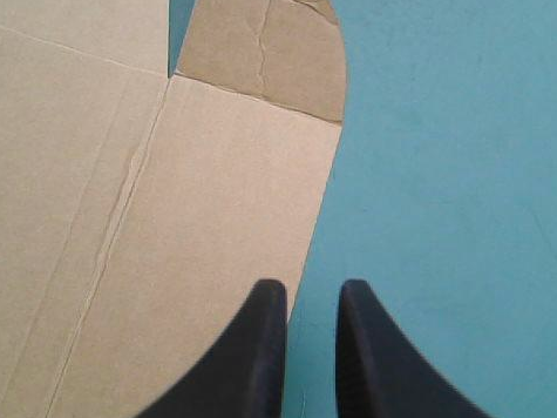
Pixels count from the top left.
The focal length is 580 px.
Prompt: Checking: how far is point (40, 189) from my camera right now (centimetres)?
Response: Approximately 30.5cm

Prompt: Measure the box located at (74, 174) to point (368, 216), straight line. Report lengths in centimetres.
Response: Approximately 15.7cm

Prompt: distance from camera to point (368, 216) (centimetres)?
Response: Approximately 31.4cm

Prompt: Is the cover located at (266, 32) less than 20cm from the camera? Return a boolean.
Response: False

